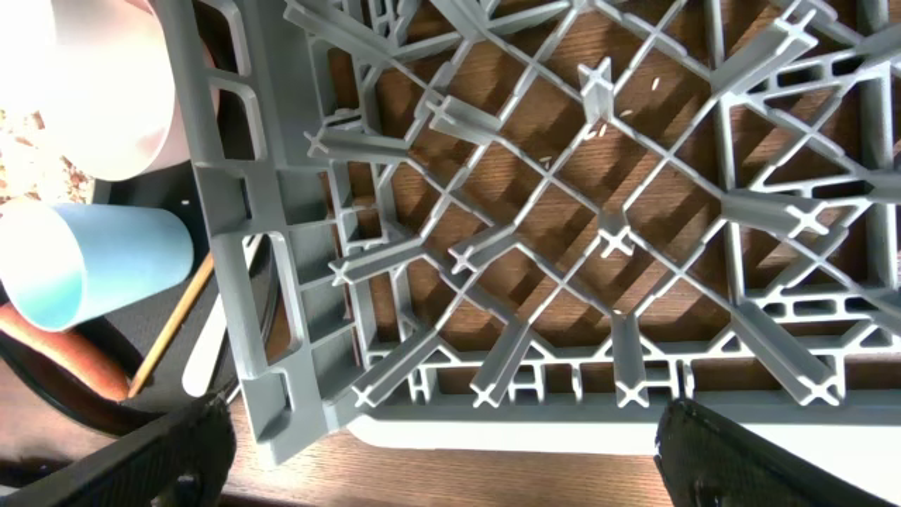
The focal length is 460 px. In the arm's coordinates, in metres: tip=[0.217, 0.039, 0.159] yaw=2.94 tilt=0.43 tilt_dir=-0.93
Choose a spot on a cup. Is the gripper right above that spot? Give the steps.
Cup: pixel (92, 255)
Where the gripper would land: (546, 274)
Error right in the picture: about -0.242 m
Error up in the picture: about 0.008 m
Picture right, in the arm's axes = (cos(yaw), sin(yaw)) = (cos(2.94), sin(2.94)) = (-0.980, 0.200)
Picture up, in the arm's axes = (-sin(yaw), cos(yaw)) = (-0.200, -0.980)
Move = error right * picture right + error up * picture up = -0.242 * (-0.980, 0.200) + 0.008 * (-0.200, -0.980) = (0.236, -0.056) m
Goal = tip + move = (0.217, 0.039) + (0.236, -0.056) = (0.453, -0.017) m
Distance to move = sqrt(0.236^2 + (-0.056)^2) = 0.243 m
Lined up (within 0.02 m)? 0.243 >= 0.02, so no
